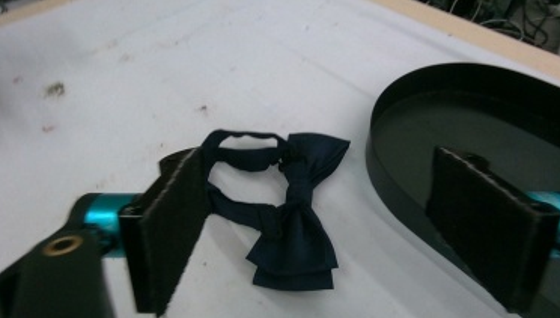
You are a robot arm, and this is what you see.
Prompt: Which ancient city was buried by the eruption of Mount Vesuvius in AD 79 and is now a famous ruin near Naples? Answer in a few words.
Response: Pompeii

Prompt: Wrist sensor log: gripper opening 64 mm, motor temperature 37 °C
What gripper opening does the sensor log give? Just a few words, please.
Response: 64 mm

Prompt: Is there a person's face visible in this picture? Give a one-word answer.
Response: No

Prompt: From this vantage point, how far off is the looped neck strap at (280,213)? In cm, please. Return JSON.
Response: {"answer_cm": 19.6}

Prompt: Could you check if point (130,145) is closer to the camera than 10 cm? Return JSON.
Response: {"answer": false}

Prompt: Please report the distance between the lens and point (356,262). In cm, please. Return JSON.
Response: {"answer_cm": 19.8}

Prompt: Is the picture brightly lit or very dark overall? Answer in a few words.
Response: Fairly brightly lit

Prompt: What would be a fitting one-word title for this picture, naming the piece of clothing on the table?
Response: Bowtie

